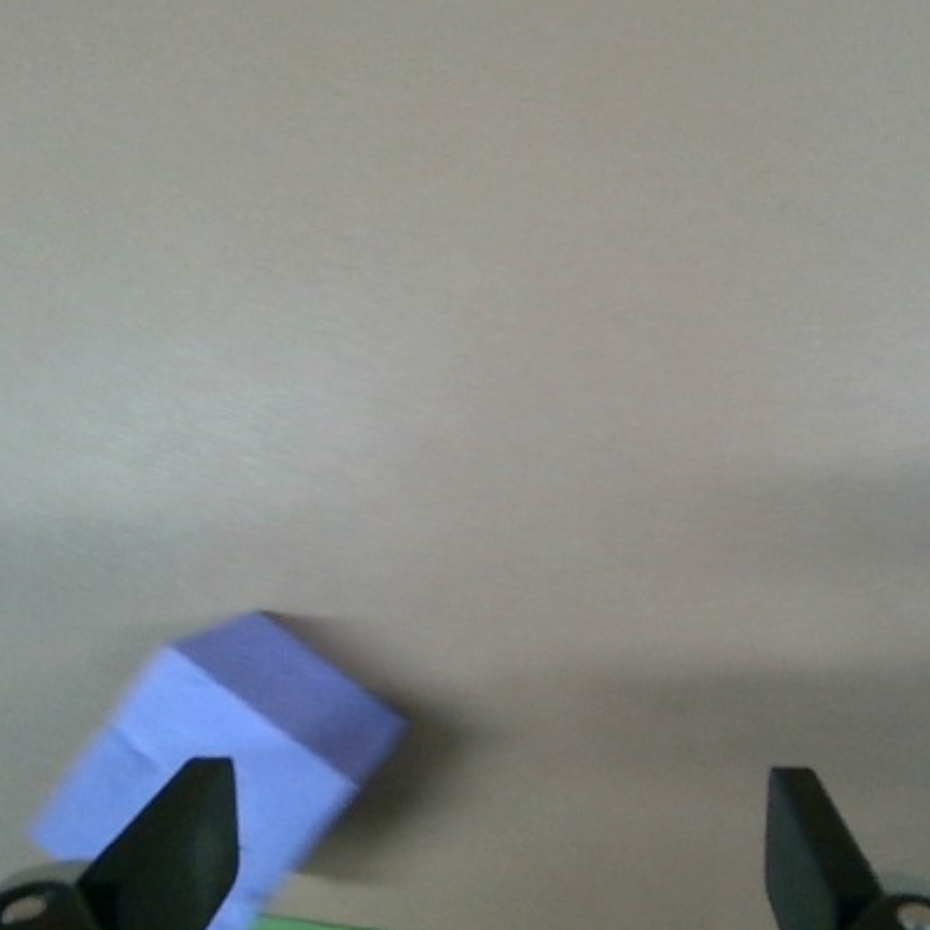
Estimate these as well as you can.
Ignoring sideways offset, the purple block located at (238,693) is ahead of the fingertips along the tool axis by 0.063 meters.
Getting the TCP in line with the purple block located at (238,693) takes 0.071 meters to the left and 0.001 meters up.
